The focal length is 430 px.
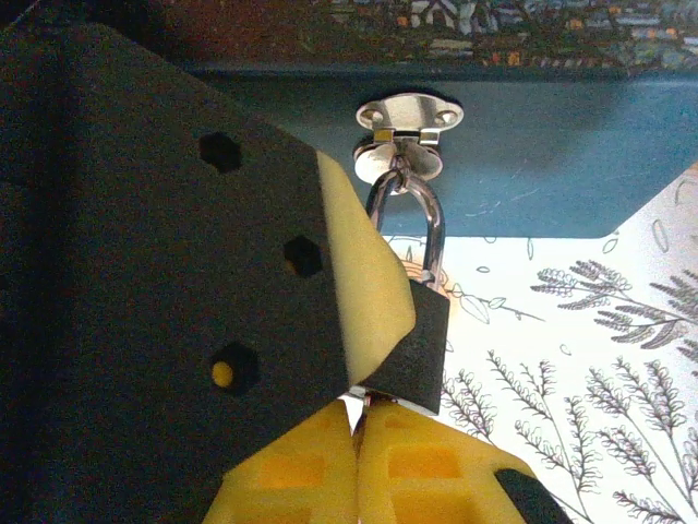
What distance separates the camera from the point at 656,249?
0.491 feet

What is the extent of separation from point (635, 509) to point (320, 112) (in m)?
0.135

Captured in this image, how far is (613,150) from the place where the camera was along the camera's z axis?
10.2 cm

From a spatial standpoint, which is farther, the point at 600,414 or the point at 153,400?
the point at 600,414

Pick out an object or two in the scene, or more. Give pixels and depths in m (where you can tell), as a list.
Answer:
- hasp (409, 115): 0.090 m
- key (362, 415)
- padlock (420, 347): 0.088 m

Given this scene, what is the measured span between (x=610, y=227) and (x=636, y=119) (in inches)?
2.26

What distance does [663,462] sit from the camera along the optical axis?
0.122 metres

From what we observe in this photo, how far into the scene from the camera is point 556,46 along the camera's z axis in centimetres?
8.4

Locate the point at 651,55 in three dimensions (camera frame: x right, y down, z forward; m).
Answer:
(0.060, -0.041, 0.084)

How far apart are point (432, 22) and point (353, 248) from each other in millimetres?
55

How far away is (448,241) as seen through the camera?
0.151 m

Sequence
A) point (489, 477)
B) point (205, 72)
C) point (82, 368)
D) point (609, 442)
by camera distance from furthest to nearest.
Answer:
point (609, 442) → point (205, 72) → point (489, 477) → point (82, 368)

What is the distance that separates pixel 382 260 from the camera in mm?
69

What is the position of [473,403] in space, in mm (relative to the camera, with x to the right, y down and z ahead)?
(37, 43, 129)

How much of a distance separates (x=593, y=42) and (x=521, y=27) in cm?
1.5

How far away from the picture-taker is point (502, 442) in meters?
0.125

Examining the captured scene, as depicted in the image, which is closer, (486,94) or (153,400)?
(153,400)

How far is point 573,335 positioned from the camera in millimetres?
137
